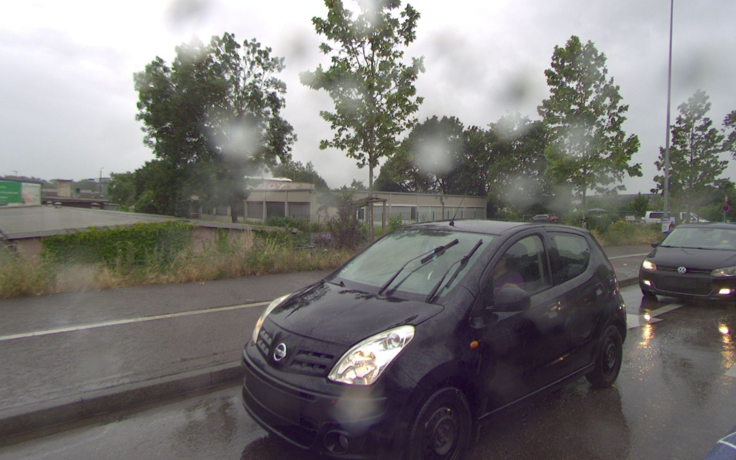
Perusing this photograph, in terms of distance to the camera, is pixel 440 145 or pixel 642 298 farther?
pixel 440 145

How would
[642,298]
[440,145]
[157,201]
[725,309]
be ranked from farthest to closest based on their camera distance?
[440,145] → [157,201] → [642,298] → [725,309]

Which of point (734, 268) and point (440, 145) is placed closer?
point (734, 268)

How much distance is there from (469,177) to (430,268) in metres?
68.1

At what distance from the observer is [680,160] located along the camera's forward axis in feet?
95.2

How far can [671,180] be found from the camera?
23932 millimetres

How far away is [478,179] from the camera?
69928 millimetres

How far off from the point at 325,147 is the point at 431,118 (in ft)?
224

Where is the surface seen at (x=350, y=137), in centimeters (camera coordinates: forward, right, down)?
(1376, -54, -266)

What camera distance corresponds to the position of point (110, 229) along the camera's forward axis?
17.5 meters

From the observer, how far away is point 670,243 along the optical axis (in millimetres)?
9043

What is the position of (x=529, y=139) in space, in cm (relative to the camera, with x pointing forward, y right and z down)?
(6244, 2151, -1162)

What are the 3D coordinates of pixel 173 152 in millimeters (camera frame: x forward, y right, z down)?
(32787, -13858, -5314)

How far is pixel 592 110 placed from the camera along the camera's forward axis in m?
18.9

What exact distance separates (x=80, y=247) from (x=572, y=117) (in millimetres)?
19914

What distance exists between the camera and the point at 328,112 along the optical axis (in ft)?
43.4

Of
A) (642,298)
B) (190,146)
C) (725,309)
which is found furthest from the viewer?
(190,146)

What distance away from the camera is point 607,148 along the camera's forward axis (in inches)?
824

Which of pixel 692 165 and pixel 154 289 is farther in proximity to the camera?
pixel 692 165

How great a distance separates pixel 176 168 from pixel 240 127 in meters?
5.57

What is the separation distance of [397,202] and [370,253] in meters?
50.9

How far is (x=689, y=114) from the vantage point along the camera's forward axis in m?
27.2

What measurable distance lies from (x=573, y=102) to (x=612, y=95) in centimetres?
157
